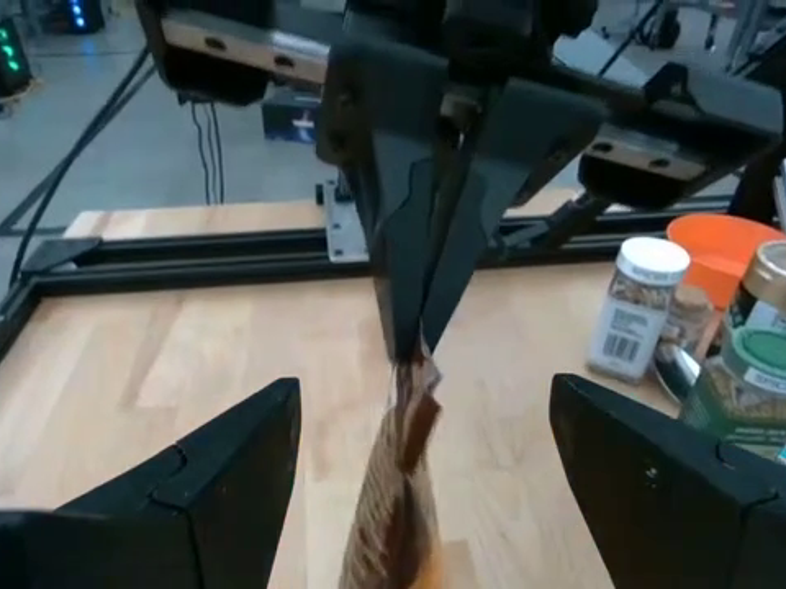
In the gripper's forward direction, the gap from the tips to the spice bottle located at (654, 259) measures 0.258 m.
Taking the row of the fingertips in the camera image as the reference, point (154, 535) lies below it.
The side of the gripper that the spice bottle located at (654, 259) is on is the right.
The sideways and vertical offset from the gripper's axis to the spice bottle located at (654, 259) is 0.184 m right and 0.043 m down.
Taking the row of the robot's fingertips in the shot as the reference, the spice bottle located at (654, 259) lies above it.
